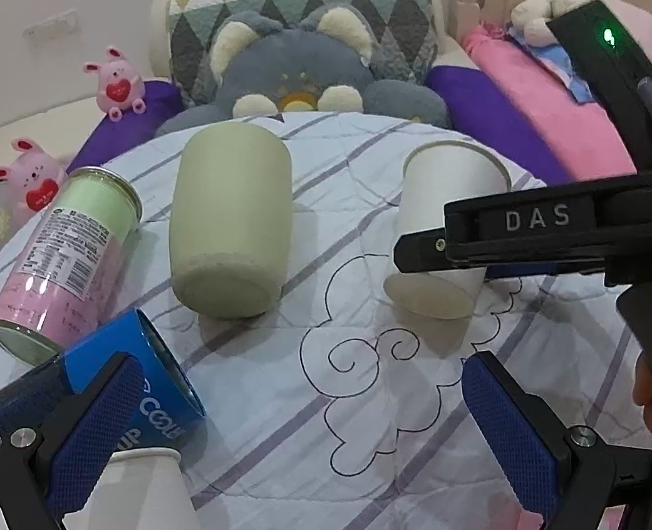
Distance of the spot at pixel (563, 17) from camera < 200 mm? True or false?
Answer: true
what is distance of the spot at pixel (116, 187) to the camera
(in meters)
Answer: 0.227
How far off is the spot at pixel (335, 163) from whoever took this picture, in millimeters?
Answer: 304
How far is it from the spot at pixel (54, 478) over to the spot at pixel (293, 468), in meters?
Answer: 0.125
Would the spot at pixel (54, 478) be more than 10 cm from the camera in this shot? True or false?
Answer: false
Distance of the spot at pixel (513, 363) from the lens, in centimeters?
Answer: 18.7
